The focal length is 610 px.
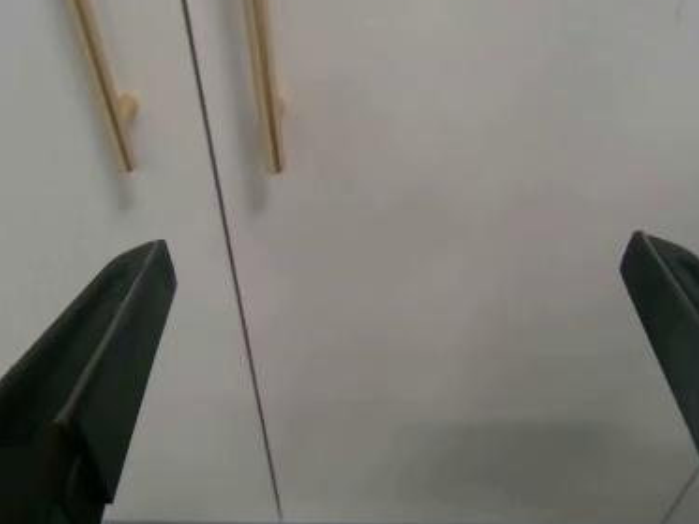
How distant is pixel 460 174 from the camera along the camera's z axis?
336 mm

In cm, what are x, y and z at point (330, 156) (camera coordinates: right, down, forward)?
(-0.9, -5.7, 32.8)

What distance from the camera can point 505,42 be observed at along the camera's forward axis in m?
0.286

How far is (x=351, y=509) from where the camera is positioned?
0.610m

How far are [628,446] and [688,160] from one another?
0.998ft

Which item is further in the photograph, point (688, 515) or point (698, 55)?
point (688, 515)

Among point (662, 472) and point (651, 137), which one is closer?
point (651, 137)

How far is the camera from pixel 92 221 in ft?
1.166

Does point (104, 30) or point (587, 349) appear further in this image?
point (587, 349)

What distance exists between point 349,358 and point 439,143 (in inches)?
7.31

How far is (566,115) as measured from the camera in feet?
1.022

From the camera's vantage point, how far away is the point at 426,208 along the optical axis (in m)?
0.351

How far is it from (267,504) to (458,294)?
33.6 centimetres

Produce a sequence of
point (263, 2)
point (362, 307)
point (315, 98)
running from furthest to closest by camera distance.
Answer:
point (362, 307), point (315, 98), point (263, 2)

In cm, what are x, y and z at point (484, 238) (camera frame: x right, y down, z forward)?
(8.2, -1.4, 36.7)

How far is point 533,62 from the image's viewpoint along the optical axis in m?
0.293

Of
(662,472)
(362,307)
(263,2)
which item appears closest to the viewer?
(263,2)

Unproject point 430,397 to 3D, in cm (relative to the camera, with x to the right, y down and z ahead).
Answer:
(6.5, 10.8, 47.8)

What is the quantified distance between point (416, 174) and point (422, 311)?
0.110 metres

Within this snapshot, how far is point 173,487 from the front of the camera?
571 mm

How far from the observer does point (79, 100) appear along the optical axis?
0.304 m

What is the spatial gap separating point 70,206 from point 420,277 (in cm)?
21.3

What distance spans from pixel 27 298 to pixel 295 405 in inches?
8.23
